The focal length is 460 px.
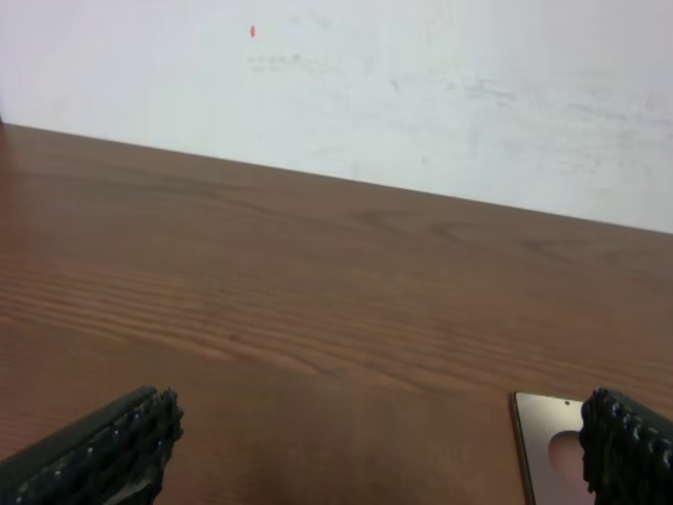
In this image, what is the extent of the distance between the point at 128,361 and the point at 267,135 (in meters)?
0.37

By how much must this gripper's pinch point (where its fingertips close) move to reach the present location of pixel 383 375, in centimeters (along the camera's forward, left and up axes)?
(23.0, -2.6, -5.4)

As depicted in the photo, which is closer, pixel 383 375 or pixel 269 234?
pixel 383 375

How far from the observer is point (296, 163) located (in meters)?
0.62

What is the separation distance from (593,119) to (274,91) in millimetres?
394

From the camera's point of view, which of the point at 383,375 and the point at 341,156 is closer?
the point at 383,375

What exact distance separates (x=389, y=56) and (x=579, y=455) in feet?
1.48

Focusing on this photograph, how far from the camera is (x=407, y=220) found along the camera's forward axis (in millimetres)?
530

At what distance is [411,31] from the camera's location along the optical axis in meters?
0.52

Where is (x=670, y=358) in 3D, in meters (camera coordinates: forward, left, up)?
(0.362, -0.287, -0.091)

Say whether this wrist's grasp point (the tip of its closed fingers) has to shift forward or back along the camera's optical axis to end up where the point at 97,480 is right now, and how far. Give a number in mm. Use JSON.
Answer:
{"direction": "back", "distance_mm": 17}

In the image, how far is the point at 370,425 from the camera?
28.7 centimetres

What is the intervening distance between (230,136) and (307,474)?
468 millimetres

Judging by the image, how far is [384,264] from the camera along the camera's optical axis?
0.45 m

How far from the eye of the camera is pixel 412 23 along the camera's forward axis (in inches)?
20.06

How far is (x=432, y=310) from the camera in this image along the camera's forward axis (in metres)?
0.39

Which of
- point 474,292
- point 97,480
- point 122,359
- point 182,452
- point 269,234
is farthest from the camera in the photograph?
point 269,234

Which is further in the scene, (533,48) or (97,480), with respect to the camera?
(533,48)

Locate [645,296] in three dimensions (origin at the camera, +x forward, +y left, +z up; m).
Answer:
(0.441, -0.321, -0.046)

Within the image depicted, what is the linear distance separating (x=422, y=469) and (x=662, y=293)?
1.168 feet

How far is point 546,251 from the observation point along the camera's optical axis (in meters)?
0.50

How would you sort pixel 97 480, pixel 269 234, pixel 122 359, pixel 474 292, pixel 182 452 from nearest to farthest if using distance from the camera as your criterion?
1. pixel 97 480
2. pixel 182 452
3. pixel 122 359
4. pixel 474 292
5. pixel 269 234

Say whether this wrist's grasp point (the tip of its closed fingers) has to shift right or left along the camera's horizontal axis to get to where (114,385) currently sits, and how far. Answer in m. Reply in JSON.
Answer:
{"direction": "left", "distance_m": 0.148}

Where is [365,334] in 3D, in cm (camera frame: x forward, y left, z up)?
(36.0, -2.4, -6.5)

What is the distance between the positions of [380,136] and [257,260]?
0.25 meters

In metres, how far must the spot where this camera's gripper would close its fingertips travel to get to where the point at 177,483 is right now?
0.20

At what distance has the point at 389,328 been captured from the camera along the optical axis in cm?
36.7
